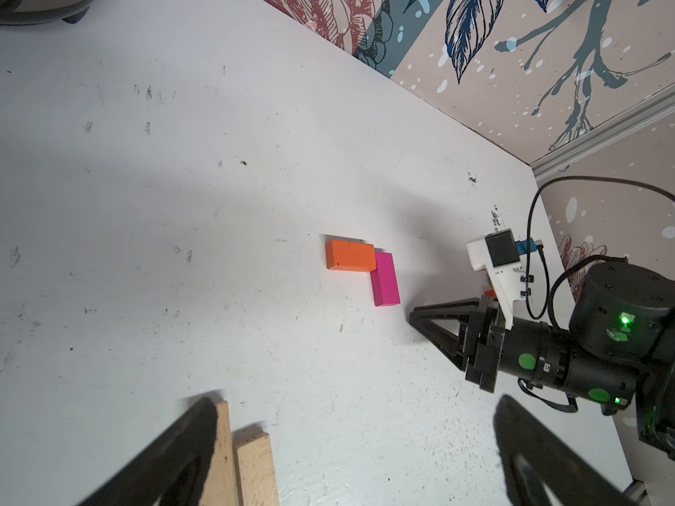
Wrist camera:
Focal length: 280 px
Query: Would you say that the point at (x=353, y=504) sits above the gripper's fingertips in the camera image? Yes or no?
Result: No.
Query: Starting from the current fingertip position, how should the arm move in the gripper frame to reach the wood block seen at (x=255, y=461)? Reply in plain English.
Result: The fingertips need to go 7.3 cm left, 14.1 cm down and 5.9 cm forward.
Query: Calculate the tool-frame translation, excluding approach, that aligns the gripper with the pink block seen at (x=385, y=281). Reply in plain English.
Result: The alignment correction needed for the pink block seen at (x=385, y=281) in gripper coordinates is 3.8 cm right and 9.8 cm down.
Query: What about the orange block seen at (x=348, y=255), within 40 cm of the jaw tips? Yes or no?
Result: yes
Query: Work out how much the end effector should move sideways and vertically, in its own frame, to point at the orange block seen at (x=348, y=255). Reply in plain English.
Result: In the tool frame, pointing the fingers straight at the orange block seen at (x=348, y=255) calls for a shift of 0.6 cm left and 6.3 cm down.
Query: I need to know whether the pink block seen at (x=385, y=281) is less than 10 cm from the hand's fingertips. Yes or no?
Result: no
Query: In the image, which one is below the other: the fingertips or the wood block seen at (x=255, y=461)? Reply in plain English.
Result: In the image, the wood block seen at (x=255, y=461) is below the fingertips.
